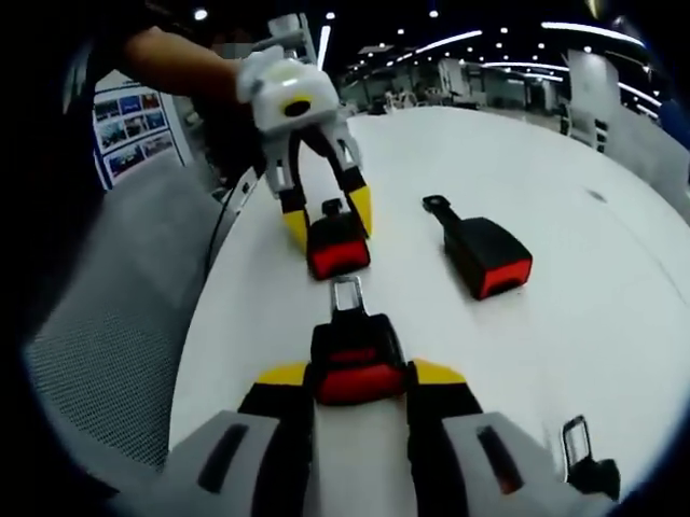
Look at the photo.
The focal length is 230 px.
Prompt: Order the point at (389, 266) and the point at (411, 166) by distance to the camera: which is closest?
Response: Looks like the point at (389, 266).

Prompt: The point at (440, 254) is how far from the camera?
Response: Roughly 0.189 m from the viewpoint.

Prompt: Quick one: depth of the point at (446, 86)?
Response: 4.155 m or so.

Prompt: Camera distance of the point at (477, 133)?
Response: I'd estimate 0.519 m.

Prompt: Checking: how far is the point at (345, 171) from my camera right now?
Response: That's 0.210 m.

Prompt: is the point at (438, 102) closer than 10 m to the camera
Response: Yes.

